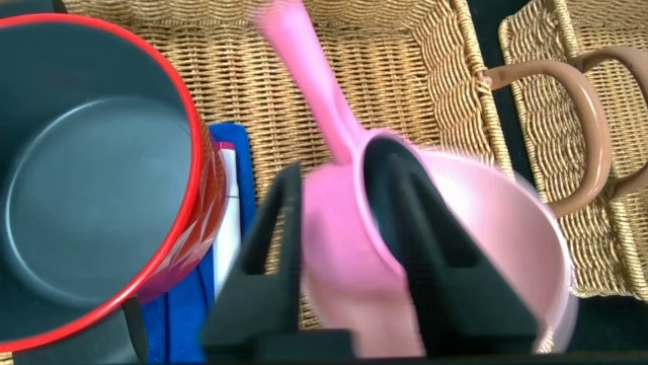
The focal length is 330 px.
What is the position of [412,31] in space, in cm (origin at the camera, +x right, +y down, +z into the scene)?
(8.9, -14.0, 30.4)

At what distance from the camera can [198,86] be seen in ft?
0.837

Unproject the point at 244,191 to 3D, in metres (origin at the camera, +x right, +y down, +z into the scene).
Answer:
(-0.050, 0.007, 0.224)

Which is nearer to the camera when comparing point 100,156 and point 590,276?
point 100,156

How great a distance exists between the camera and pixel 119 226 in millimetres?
192

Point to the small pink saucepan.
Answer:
(344, 252)

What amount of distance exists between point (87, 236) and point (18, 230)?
0.036 meters

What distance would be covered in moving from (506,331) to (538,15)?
13.92 inches

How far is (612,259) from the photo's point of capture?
0.270m

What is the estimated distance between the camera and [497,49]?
34.5 centimetres

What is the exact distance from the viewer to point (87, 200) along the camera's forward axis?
0.193 metres

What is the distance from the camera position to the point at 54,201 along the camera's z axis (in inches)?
7.47

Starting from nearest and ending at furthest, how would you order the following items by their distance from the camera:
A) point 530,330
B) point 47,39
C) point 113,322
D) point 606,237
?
point 530,330 < point 113,322 < point 47,39 < point 606,237

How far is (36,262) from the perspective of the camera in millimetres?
182

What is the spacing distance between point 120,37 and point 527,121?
0.348 meters

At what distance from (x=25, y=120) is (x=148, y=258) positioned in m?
0.106

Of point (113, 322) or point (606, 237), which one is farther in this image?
point (606, 237)

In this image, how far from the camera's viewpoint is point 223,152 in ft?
0.693
